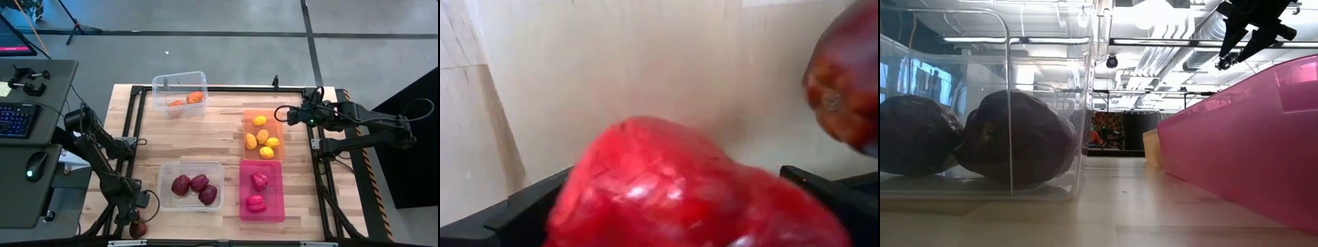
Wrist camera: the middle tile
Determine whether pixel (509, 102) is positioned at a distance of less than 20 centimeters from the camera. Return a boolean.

True

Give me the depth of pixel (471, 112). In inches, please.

3.6 inches.

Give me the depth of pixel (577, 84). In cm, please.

9.5 centimeters.

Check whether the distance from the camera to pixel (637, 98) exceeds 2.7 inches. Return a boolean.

True

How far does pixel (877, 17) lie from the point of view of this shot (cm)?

7.0 centimeters.

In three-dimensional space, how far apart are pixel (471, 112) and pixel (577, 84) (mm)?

37 millimeters.

